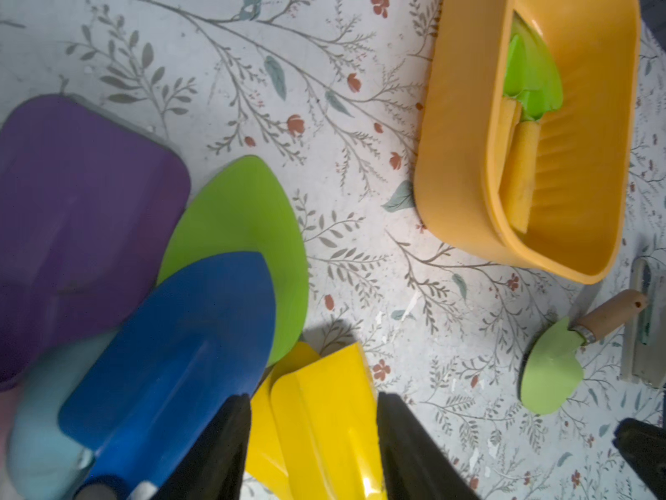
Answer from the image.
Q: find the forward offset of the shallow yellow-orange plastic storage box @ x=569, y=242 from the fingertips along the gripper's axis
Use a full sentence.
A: Ignoring sideways offset, the shallow yellow-orange plastic storage box @ x=569, y=242 is ahead of the fingertips along the gripper's pointing direction by 13.7 centimeters.
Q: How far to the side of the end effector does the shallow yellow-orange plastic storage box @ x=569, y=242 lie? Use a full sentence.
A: The off-center distance of the shallow yellow-orange plastic storage box @ x=569, y=242 from the gripper centerline is 20.7 centimeters right.
